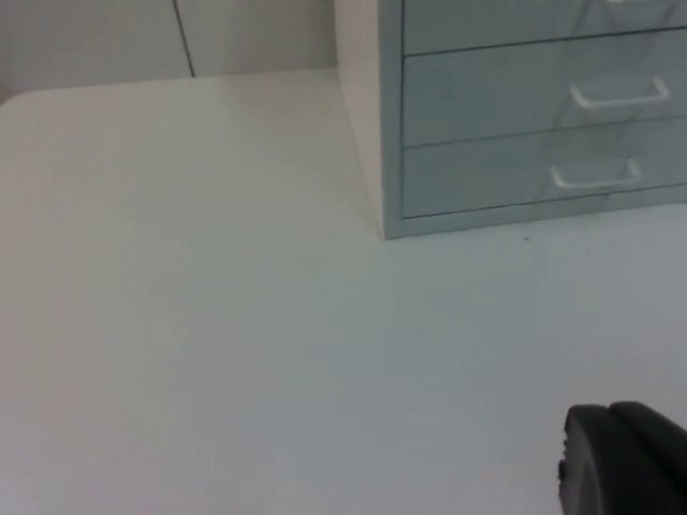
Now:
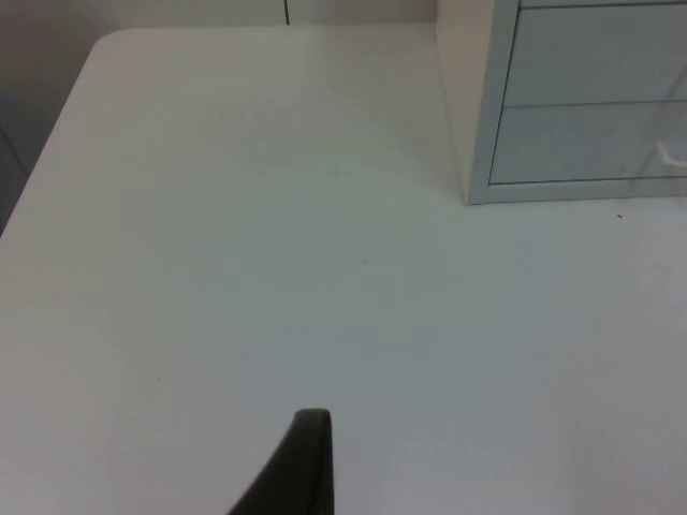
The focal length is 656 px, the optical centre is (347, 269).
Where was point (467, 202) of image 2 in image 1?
[383, 237]
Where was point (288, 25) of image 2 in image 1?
[194, 77]
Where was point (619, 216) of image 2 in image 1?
[526, 239]
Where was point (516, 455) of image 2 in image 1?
[447, 484]
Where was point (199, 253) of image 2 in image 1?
[118, 315]
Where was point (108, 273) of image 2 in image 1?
[24, 344]
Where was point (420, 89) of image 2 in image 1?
[329, 131]
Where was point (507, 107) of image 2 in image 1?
[407, 147]
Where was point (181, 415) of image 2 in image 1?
[109, 485]
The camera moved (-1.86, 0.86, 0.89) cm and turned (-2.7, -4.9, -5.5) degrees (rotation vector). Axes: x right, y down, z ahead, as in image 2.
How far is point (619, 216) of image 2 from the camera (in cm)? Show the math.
In image 1: (526, 239)
Lens distortion: small
With the camera's turn undone = (526, 239) rotated by (2.7, 4.9, 5.5) degrees = (592, 227)
Disparity in x = 592 - 619 = -27 px
Pixels from centre = 592 - 347 = 245 px
Depth = (focal length * move right - pixels from centre * move ahead) / disparity = (656 * (-1.86) - 245 * 0.89) / (-27) = (-1220.16 - 218.05) / (-27) = -1438.21 / (-27) = 53.3 cm
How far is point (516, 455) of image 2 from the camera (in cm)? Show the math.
In image 1: (447, 484)
Lens distortion: small
With the camera's turn undone = (447, 484) rotated by (2.7, 4.9, 5.5) degrees = (484, 465)
Disparity in x = 484 - 516 = -32 px
Pixels from centre = 484 - 347 = 137 px
Depth = (focal length * move right - pixels from centre * move ahead) / disparity = (656 * (-1.86) - 137 * 0.89) / (-32) = (-1220.16 - 121.93) / (-32) = -1342.09 / (-32) = 41.9 cm
